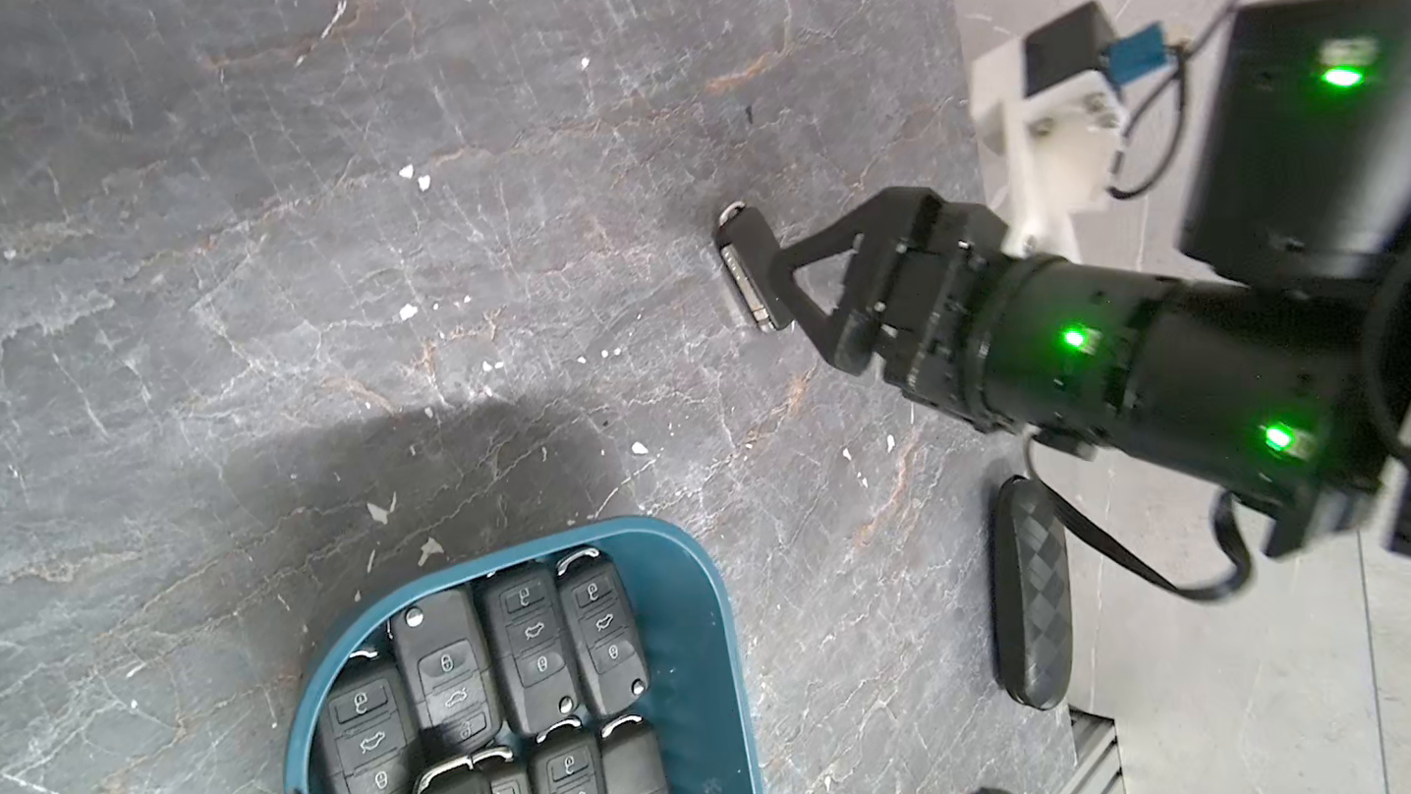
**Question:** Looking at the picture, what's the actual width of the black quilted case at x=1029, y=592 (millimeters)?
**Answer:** about 58mm

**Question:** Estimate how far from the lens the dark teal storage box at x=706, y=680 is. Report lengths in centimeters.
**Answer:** about 28.2cm

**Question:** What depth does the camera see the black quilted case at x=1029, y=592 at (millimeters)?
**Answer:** about 487mm

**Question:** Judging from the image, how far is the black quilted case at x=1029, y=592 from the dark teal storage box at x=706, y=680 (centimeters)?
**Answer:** about 32.9cm

